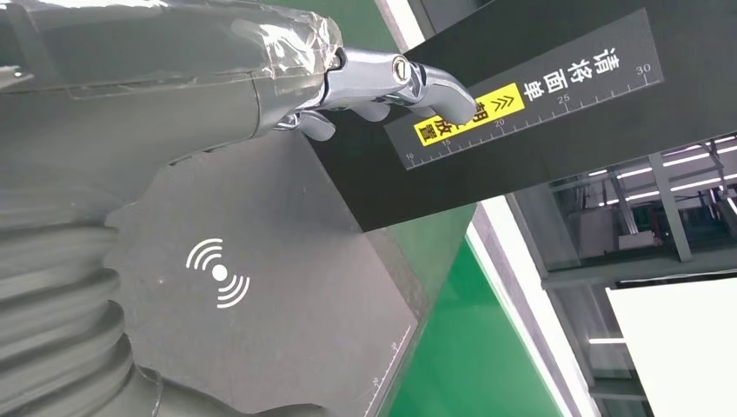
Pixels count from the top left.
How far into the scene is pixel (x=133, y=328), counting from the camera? ~23.0 centimeters.
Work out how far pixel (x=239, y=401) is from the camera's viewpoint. ~27.2 centimeters.
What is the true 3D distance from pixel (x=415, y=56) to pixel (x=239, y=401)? ~29.8 centimeters.
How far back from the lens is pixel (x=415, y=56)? ~30.2 centimeters.
